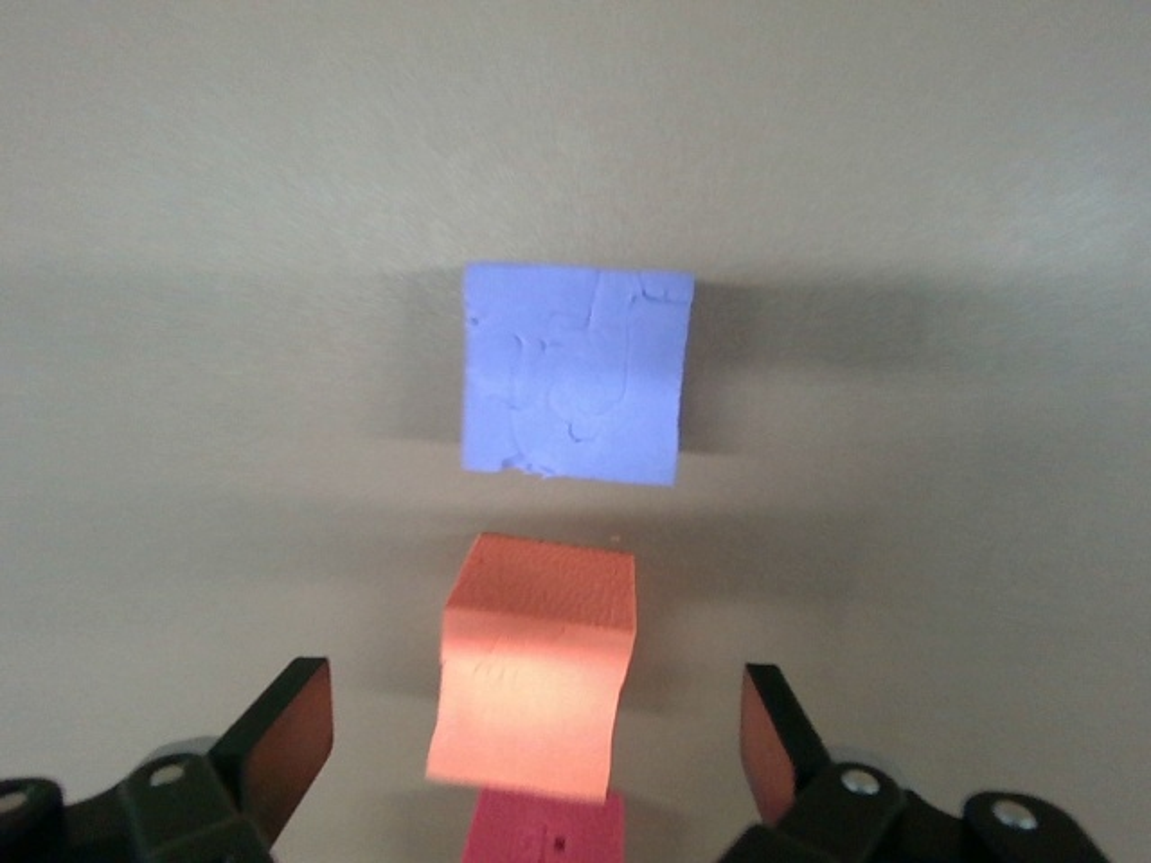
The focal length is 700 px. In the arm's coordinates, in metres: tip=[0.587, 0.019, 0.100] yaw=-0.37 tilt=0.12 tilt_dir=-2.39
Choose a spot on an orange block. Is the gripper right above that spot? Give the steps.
Orange block: pixel (540, 669)
Spot straight below the gripper: (560, 590)
Gap right in the image ≈ -0.005 m
Gap up in the image ≈ -0.019 m
Image right, in the arm's axes = (cos(yaw), sin(yaw)) = (cos(-0.37), sin(-0.37)) = (0.932, -0.362)
Image up, in the arm's axes = (-sin(yaw), cos(yaw)) = (0.362, 0.932)
Move = gap right × image right + gap up × image up = -0.005 × (0.932, -0.362) + (-0.019) × (0.362, 0.932) = (-0.012, -0.016) m
Target = tip + move = (0.587, 0.019) + (-0.012, -0.016) = (0.575, 0.003) m
Length of the move = √((-0.012)² + (-0.016)²) = 0.02000 m
Lined up (within 0.02 m)? 0.02000 ≥ 0.02, so no
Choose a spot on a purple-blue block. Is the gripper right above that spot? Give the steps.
Purple-blue block: pixel (576, 373)
Spot straight below the gripper: (560, 590)
Gap right in the image ≈ 0.008 m
Gap up in the image ≈ 0.074 m
Image right, in the arm's axes = (cos(yaw), sin(yaw)) = (cos(-0.37), sin(-0.37)) = (0.932, -0.362)
Image up, in the arm's axes = (-sin(yaw), cos(yaw)) = (0.362, 0.932)
Move = gap right × image right + gap up × image up = 0.008 × (0.932, -0.362) + 0.074 × (0.362, 0.932) = (0.034, 0.066) m
Target = tip + move = (0.587, 0.019) + (0.034, 0.066) = (0.621, 0.085) m
Length of the move = √(0.034² + 0.066²) = 0.074 m
Lined up (within 0.02 m)? 0.074 ≥ 0.02, so no
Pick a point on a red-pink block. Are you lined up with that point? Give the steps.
Red-pink block: pixel (542, 831)
Spot straight below the gripper: (560, 590)
Gap right in the image ≈ -0.011 m
Gap up in the image ≈ -0.109 m
Image right, in the arm's axes = (cos(yaw), sin(yaw)) = (cos(-0.37), sin(-0.37)) = (0.932, -0.362)
Image up, in the arm's axes = (-sin(yaw), cos(yaw)) = (0.362, 0.932)
Move = gap right × image right + gap up × image up = -0.011 × (0.932, -0.362) + (-0.109) × (0.362, 0.932) = (-0.050, -0.098) m
Target = tip + move = (0.587, 0.019) + (-0.050, -0.098) = (0.537, -0.079) m
Length of the move = √((-0.050)² + (-0.098)²) = 0.110 m
Lined up (within 0.02 m)? 0.110 ≥ 0.02, so no
